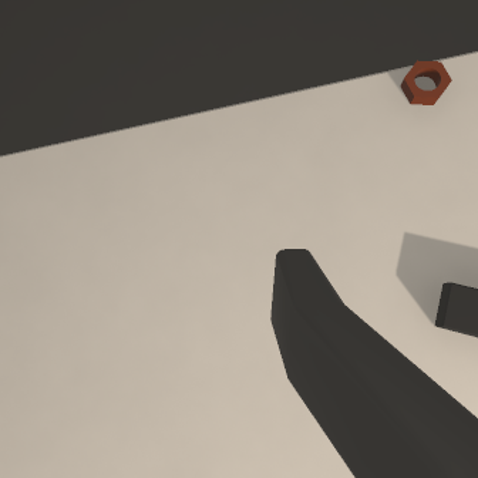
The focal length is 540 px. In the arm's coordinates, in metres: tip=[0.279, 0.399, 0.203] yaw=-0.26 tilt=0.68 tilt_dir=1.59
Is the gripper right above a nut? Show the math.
Nut: at (431, 73)
Where the gripper would land if lowered vertically: (234, 306)
Offset right in the picture ≈ 0.139 m
Offset up in the picture ≈ 0.152 m
Picture right, in the arm's axes = (cos(yaw), sin(yaw)) = (cos(-0.26), sin(-0.26)) = (0.966, -0.257)
Picture up, in the arm's axes = (-sin(yaw), cos(yaw)) = (0.257, 0.966)
Move = offset right * picture right + offset up * picture up = 0.139 * (0.966, -0.257) + 0.152 * (0.257, 0.966) = (0.173, 0.111) m
New position = tip + move = (0.279, 0.399) + (0.173, 0.111) = (0.452, 0.510) m
Length of the move = sqrt(0.173^2 + 0.111^2) = 0.206 m
Lined up (within 0.02 m)? 0.206 >= 0.02, so no
